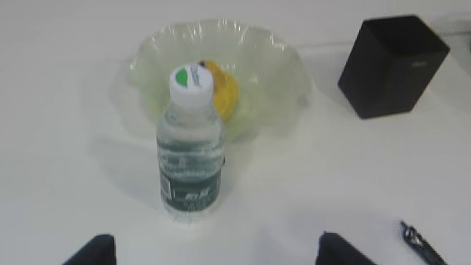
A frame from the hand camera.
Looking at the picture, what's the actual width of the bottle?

5.5 centimeters

